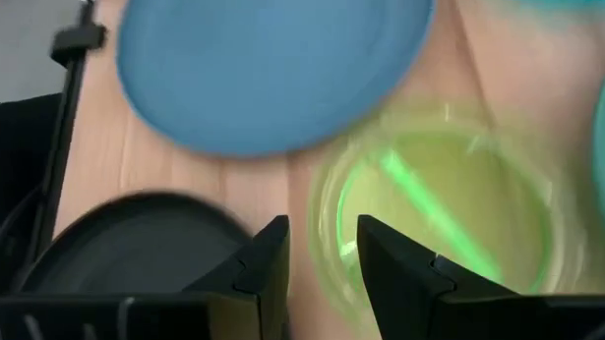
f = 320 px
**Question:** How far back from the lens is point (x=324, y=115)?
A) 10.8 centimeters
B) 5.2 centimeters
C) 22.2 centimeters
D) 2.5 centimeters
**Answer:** C

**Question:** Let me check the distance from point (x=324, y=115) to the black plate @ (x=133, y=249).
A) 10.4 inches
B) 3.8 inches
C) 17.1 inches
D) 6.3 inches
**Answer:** D

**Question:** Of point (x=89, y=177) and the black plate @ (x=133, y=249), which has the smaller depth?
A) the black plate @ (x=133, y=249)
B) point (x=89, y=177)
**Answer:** A

